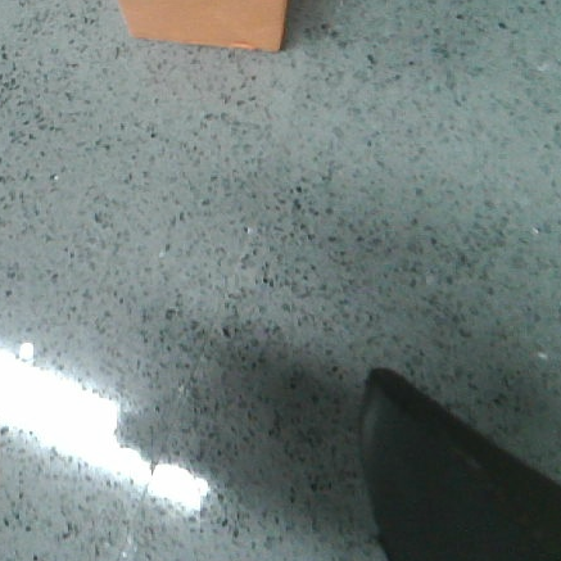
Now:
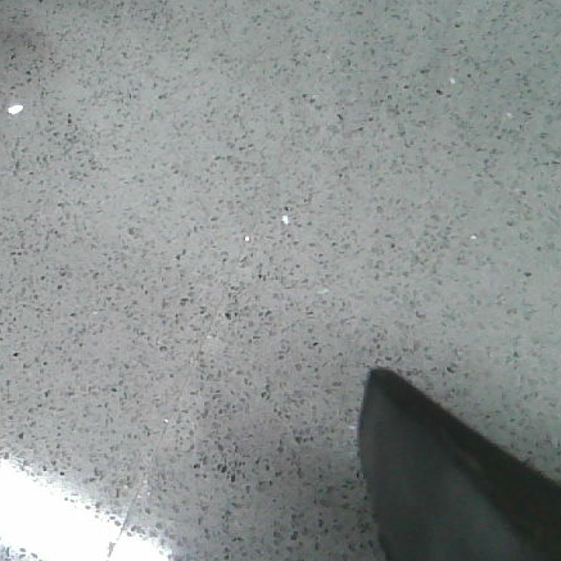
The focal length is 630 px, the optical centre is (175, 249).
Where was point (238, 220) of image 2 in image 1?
[237, 205]
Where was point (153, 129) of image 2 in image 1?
[120, 71]
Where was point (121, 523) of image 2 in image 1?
out of view
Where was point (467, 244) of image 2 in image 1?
[530, 242]
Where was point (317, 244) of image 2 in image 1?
[340, 240]
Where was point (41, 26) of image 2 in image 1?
out of view
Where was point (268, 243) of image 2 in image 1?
[277, 238]
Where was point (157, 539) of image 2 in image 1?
out of view
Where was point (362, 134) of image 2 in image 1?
[400, 84]
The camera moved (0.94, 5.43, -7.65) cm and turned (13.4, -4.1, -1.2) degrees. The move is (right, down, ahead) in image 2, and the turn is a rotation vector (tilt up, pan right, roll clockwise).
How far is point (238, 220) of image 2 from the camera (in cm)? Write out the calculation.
Same point in image 1: (237, 205)
Lens distortion: small
Without the rotation = (237, 205) rotated by (-13.4, 4.1, 1.2) degrees = (283, 356)
Shift in y = 356 - 220 = 136 px
Pixels from centre = 356 - 249 = 107 px
Depth = (focal length * move down - pixels from centre * move ahead) / shift = (630 * 5.43 - 107 * (-7.65)) / 136 = (3420.9 - (-818.55)) / 136 = 4239.45 / 136 = 31.2 cm
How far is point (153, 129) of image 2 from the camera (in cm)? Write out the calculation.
Same point in image 1: (120, 71)
Lens distortion: small
Without the rotation = (120, 71) rotated by (-13.4, 4.1, 1.2) degrees = (169, 223)
Shift in y = 223 - 129 = 94 px
Pixels from centre = 223 - 249 = -26 px
Depth = (focal length * move down - pixels from centre * move ahead) / shift = (630 * 5.43 - (-26) * (-7.65)) / 94 = (3420.9 - 198.9) / 94 = 3222 / 94 = 34.3 cm
